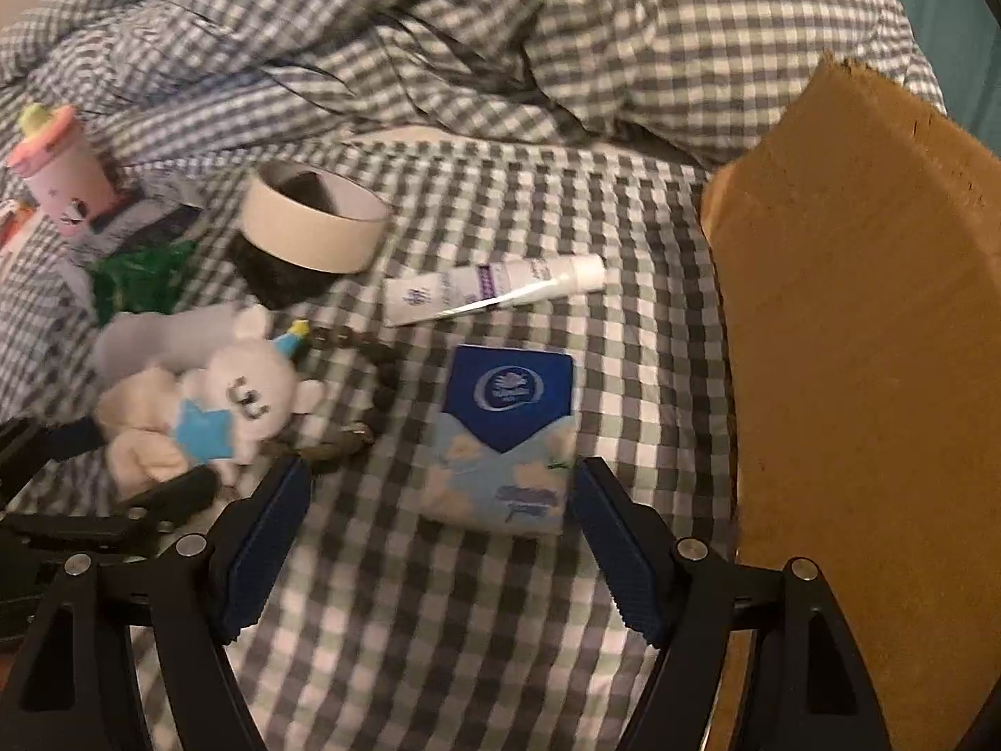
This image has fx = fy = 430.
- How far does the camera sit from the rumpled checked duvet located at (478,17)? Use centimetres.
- 23.6 cm
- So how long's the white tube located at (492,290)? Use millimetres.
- 118 mm
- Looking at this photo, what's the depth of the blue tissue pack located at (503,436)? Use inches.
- 6.2 in
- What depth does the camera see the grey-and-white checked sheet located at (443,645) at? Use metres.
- 0.135 m
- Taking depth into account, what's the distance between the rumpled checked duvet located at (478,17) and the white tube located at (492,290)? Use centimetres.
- 20.2 cm
